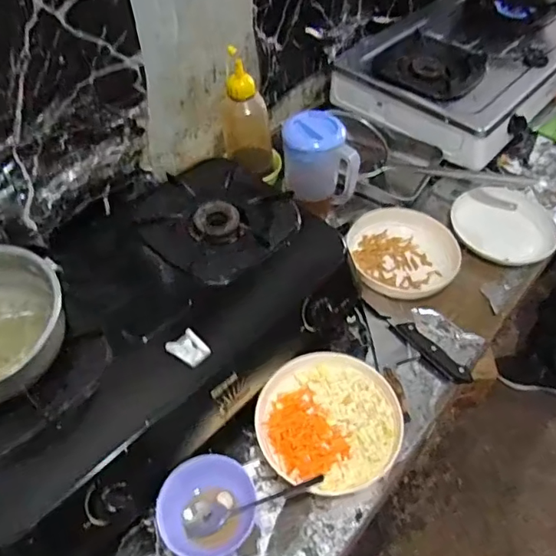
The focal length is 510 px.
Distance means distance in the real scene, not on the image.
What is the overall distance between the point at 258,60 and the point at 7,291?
612 millimetres

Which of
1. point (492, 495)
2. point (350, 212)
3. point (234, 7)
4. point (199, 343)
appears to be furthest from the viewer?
point (492, 495)

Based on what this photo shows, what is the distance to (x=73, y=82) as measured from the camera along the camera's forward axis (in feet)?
2.314

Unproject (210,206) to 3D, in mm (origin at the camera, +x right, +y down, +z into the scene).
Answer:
(-104, -112, 816)

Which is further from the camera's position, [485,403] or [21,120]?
[485,403]

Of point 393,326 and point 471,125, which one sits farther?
point 471,125

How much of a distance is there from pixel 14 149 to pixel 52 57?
12.8 cm

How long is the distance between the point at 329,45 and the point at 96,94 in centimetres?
60.2

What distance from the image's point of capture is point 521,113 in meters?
1.058

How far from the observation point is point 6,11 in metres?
0.602

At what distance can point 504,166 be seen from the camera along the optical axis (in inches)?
42.60

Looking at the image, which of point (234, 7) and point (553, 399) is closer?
point (234, 7)

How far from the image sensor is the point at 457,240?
2.958 feet

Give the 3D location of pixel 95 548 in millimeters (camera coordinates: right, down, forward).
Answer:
(-213, 319, 623)

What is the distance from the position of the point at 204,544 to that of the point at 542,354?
4.319 ft

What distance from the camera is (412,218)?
91.3 cm

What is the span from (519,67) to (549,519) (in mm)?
1215

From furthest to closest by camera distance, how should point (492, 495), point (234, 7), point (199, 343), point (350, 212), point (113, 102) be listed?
1. point (492, 495)
2. point (350, 212)
3. point (234, 7)
4. point (113, 102)
5. point (199, 343)

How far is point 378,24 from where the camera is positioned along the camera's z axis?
3.934 ft

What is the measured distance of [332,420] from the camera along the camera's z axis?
26.80 inches

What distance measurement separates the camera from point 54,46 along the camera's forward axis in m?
0.662

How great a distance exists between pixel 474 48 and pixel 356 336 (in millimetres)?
798

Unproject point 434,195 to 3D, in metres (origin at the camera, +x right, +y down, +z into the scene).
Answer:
(0.315, -0.165, 1.012)
